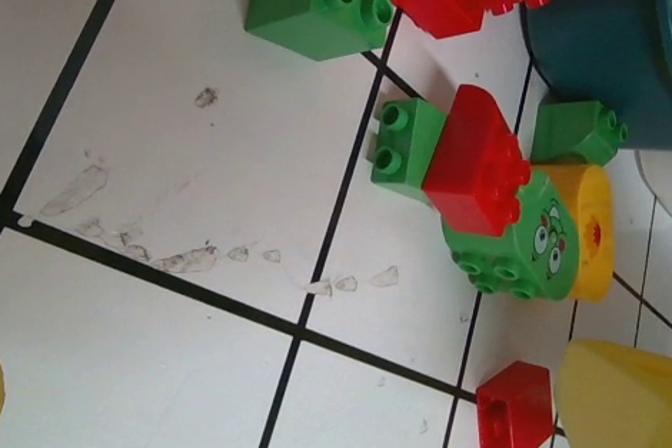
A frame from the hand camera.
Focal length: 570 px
Q1. Swiping the red wedge away from the gripper: right or left, from the camera's view?
A1. right

Q2. If I push the red wedge from its left side, will it move away from the centre or toward the centre of the photo?
A2. away from the centre

